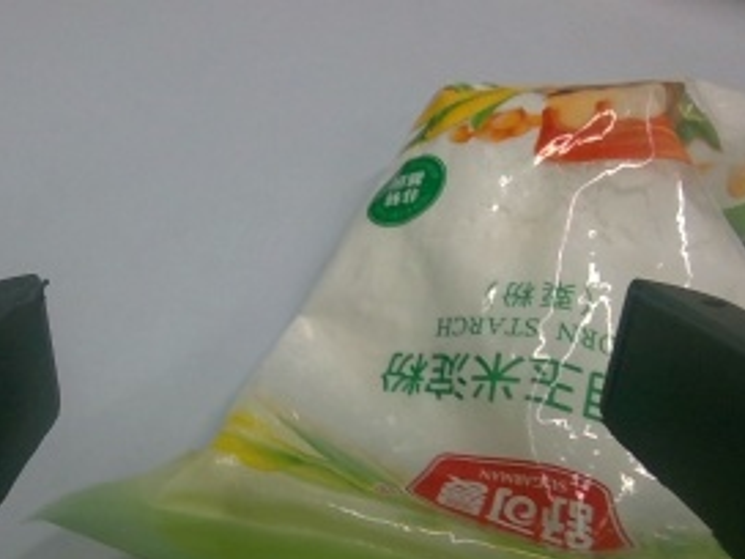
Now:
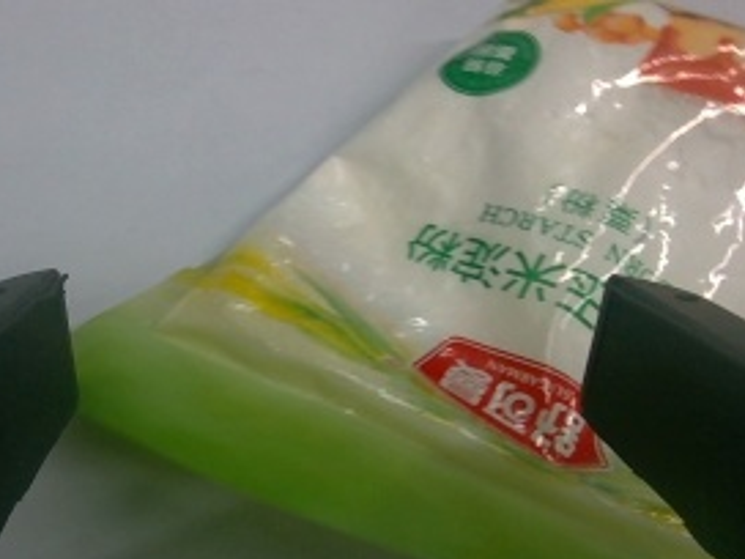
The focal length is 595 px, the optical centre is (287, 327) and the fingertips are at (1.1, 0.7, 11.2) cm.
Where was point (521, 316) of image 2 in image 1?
[497, 419]
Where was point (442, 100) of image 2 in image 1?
[374, 237]
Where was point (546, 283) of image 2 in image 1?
[510, 380]
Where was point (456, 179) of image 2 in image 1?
[406, 304]
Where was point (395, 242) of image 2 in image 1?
[369, 378]
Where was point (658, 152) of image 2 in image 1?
[574, 224]
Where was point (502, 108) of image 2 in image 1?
[426, 228]
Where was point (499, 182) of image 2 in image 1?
[442, 296]
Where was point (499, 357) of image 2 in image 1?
[489, 464]
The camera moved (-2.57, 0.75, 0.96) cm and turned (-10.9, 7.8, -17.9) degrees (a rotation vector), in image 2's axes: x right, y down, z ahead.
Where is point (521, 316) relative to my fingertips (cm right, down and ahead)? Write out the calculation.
In image 1: (497, 419)
Lens distortion: small
Without the rotation = (497, 419) rotated by (10.9, -7.8, 17.9) degrees = (389, 350)
Parallax in x = 389 − 521 = -132 px
Pixels from centre = 389 − 287 = 102 px
Depth = (focal length × move right − pixels from centre × move ahead) / parallax = (595 × (-2.57) − 102 × 0.96) / (-132) = (-1529.15 − 97.92) / (-132) = -1627.07 / (-132) = 12.3 cm
Right of the camera = (x − centre x) × depth / focal length = (521 − 287) × 12.3 / 595 = 4.8 cm
Down from the camera = (y − centre y) × depth / focal length = (316 − 327) × 12.3 / 595 = -0.2 cm
From the fingertips = (right, down, depth) − fingertips = (4.8, -0.2, 12.3) − (1.1, 0.7, 11.2) = (3.7, -0.9, 1.1) cm
Is that point where the fingertips would close? maybe
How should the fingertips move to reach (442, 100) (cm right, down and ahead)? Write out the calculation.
In image 1: (374, 237)
Lens distortion: small
Without the rotation = (374, 237) rotated by (10.9, -7.8, 17.9) degrees = (337, 140)
Parallax in x = 337 − 442 = -105 px
Pixels from centre = 337 − 287 = 50 px
Depth = (focal length × move right − pixels from centre × move ahead) / parallax = (595 × (-2.57) − 50 × 0.96) / (-105) = (-1529.15 − 48) / (-105) = -1577.15 / (-105) = 15.0 cm
Right of the camera = (x − centre x) × depth / focal length = (442 − 287) × 15.0 / 595 = 3.9 cm
Down from the camera = (y − centre y) × depth / focal length = (100 − 327) × 15.0 / 595 = -5.7 cm
From the fingertips = (right, down, depth) − fingertips = (3.9, -5.7, 15.0) − (1.1, 0.7, 11.2) = (2.8, -6.4, 3.8) cm
Is that point where the fingertips would close? no
